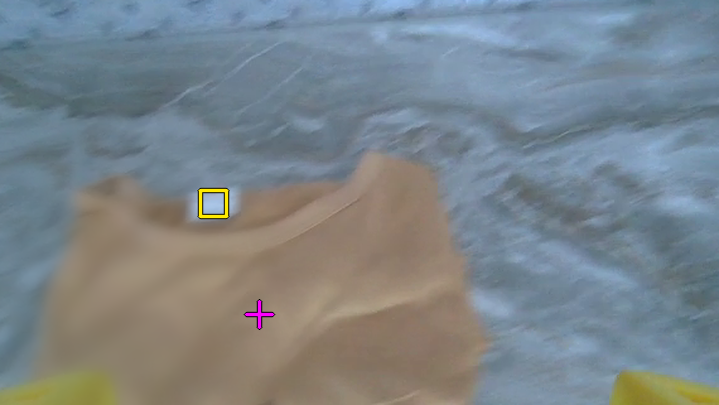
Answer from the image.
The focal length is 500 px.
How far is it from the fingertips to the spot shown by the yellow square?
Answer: Approximately 21.4cm.
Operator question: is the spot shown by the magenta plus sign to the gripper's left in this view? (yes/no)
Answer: Yes.
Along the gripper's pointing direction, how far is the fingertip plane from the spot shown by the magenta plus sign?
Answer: Approximately 13.8cm.
